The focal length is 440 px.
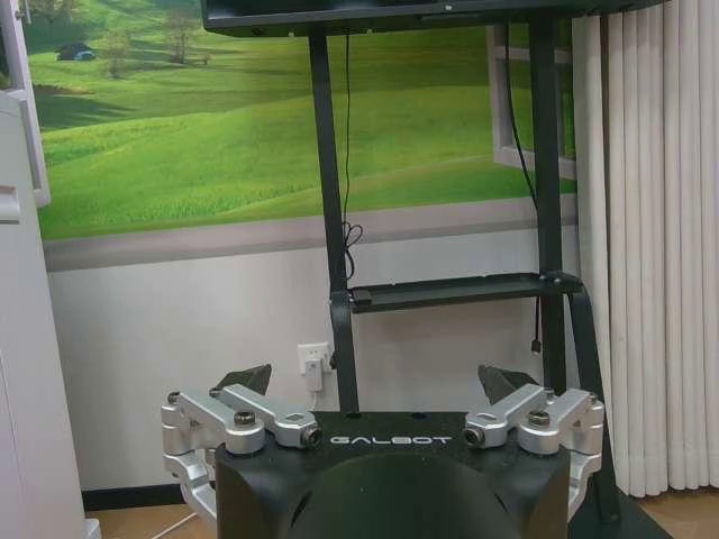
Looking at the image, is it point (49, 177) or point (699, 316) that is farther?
point (49, 177)

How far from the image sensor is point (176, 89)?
1.12 metres

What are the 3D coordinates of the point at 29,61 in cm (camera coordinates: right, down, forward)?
(-82.3, -54.1, 111.0)

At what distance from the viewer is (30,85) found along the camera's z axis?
43.96 inches

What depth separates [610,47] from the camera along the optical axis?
0.98 meters

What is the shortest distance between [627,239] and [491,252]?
314 millimetres

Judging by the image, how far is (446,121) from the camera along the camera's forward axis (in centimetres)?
113.4

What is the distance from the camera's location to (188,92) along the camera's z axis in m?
1.12

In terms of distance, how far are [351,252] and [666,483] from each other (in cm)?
97.7

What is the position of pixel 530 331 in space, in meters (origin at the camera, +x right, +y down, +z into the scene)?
(0.484, 0.160, 1.201)

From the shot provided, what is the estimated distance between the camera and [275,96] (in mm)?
1124

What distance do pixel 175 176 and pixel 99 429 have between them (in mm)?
738

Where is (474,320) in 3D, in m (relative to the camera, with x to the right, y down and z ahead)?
(0.328, 0.128, 1.195)

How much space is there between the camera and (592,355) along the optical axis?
3.072 ft

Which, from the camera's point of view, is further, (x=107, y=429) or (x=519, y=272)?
(x=107, y=429)

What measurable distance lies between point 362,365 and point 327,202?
462mm

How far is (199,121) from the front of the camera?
1.13m

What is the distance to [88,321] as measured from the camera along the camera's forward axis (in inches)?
46.75

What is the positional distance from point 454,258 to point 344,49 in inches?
23.88

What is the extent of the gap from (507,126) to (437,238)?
1.118ft
